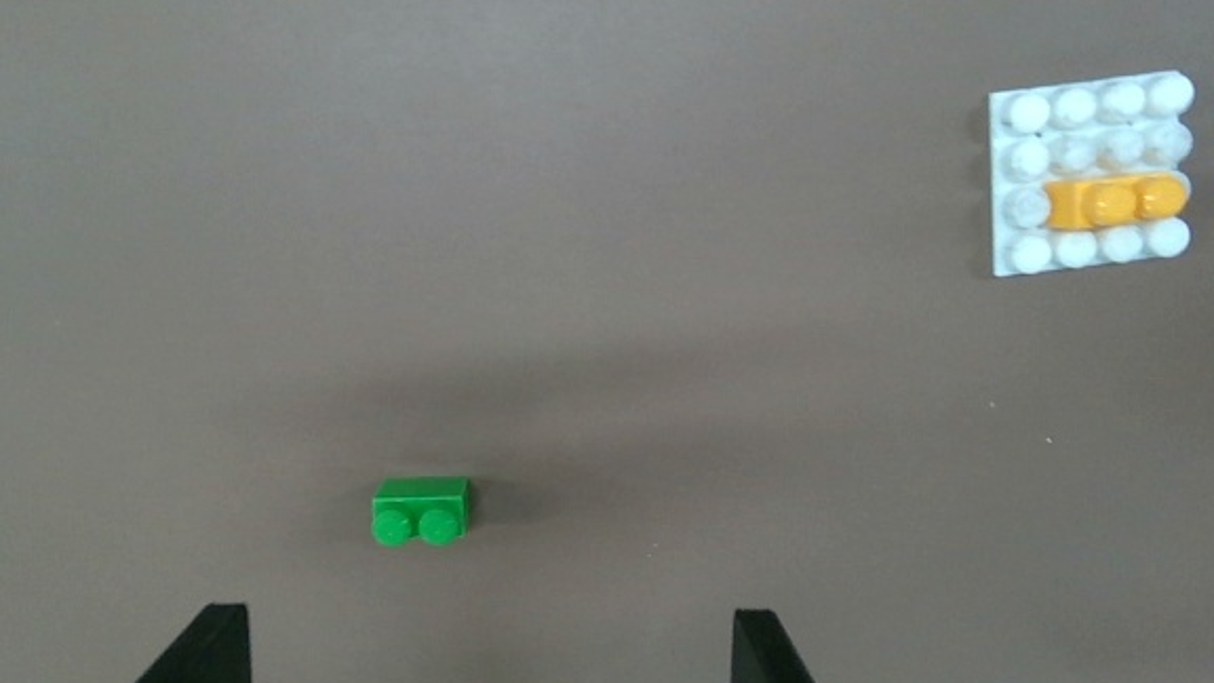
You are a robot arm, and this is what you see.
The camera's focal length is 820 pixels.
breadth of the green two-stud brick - 64mm.
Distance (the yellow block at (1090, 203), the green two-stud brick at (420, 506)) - 495mm.
